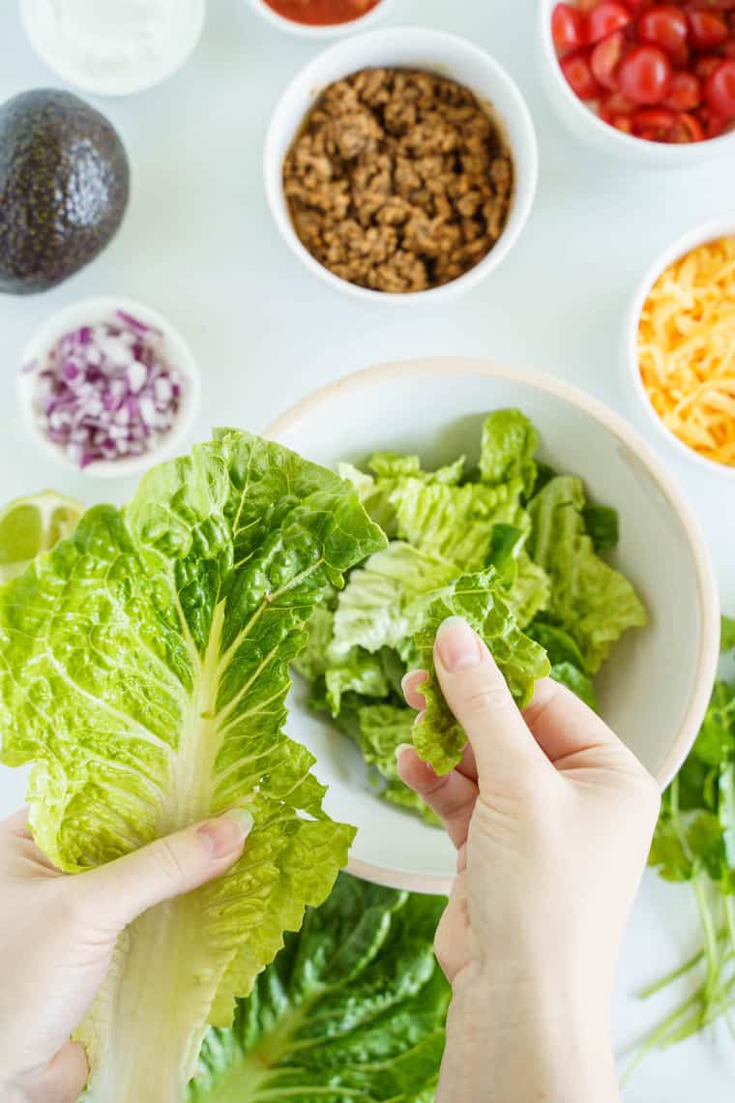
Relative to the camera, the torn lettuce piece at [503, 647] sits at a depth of 66.2 cm.
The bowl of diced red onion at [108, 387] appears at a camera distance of 83.8 cm.
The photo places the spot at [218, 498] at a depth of 65.2 cm.
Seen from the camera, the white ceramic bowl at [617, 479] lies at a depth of 76.9 cm.
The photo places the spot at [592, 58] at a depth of 85.0 cm.
